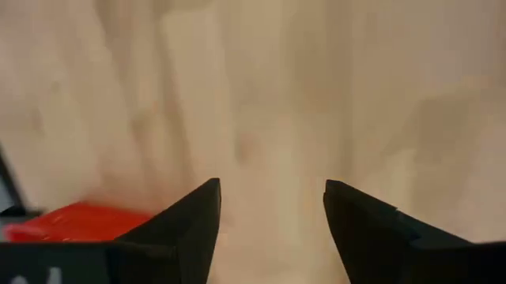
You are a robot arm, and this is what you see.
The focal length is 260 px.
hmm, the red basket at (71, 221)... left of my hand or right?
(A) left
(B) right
(A) left
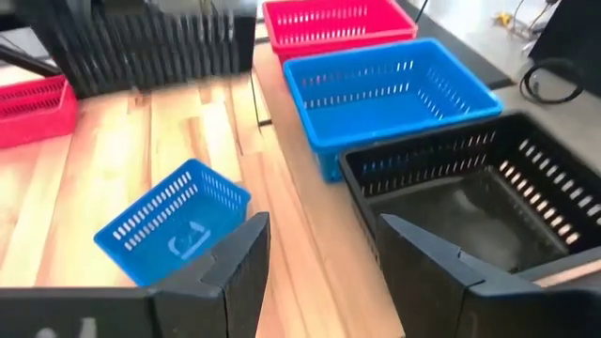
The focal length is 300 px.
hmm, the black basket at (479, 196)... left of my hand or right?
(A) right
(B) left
(A) right
